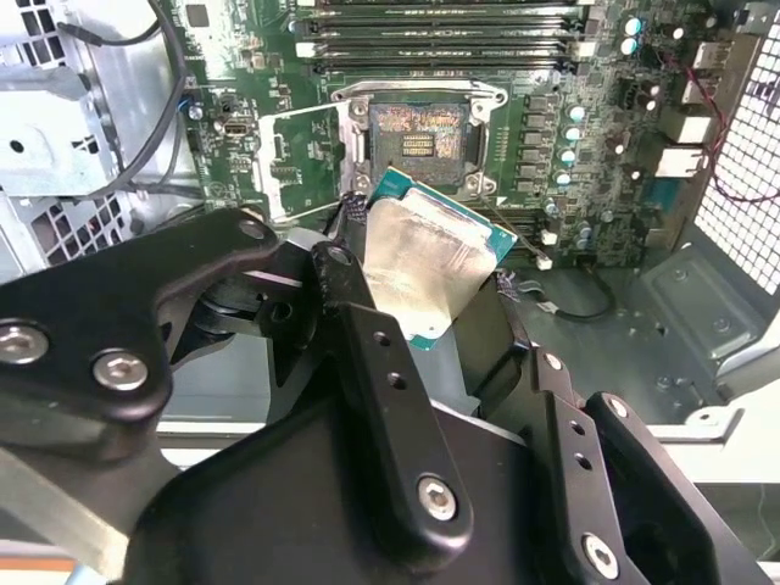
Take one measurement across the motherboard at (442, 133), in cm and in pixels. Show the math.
Actual size ≈ 30.2 cm
Edges: (187, 133), (709, 133)
Size in the image = 709 − 187 = 522 px
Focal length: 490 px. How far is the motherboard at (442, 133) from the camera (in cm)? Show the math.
Depth = focal length × actual size / size in the image = 490 × 30.2 / 522 = 28.3 cm
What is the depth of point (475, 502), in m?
0.073
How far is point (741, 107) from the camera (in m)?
0.243
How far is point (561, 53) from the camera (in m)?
0.263
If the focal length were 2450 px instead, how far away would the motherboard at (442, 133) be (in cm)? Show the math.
Depth = focal length × actual size / size in the image = 2450 × 30.2 / 522 = 141.7 cm
